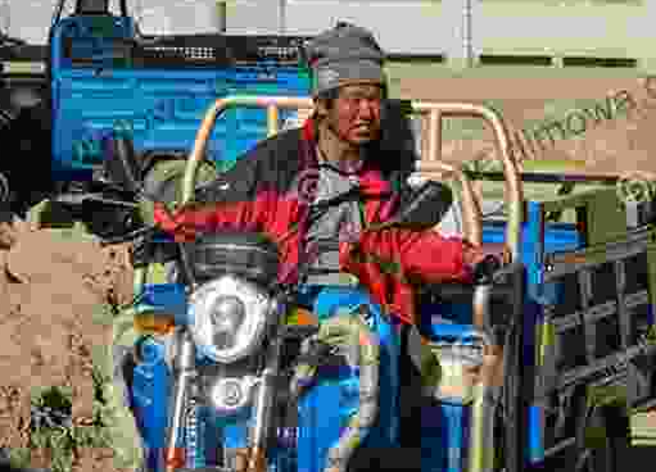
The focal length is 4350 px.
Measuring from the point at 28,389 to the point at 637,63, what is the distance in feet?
75.7

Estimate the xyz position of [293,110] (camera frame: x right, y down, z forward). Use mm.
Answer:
(-123, -445, 15470)

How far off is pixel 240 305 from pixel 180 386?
26 centimetres

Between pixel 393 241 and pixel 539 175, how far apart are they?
5260mm

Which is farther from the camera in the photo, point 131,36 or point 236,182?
point 131,36

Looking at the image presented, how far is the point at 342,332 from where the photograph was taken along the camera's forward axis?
10.2 meters

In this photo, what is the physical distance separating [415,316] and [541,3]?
1169 inches

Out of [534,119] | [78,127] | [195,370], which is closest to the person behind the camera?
[195,370]

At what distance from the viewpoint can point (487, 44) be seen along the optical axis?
3953cm

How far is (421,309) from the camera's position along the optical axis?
1169cm

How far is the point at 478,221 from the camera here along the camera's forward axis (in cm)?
1212

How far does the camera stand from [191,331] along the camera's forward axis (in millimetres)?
9954

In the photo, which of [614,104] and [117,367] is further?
[614,104]

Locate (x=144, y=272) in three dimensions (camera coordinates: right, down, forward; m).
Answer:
(-0.53, 0.11, 12.68)

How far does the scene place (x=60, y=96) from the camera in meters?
27.8

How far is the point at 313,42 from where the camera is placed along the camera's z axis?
1158cm

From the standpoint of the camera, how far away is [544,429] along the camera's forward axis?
12.3 m

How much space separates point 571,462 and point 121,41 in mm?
15664

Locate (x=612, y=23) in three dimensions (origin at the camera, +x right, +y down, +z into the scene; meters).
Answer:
(2.66, -1.98, 40.59)

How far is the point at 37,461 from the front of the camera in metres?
16.7

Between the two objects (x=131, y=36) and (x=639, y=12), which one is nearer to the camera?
(x=131, y=36)

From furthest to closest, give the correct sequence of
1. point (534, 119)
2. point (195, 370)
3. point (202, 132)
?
point (534, 119) → point (202, 132) → point (195, 370)

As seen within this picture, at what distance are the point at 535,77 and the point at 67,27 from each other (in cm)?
1107
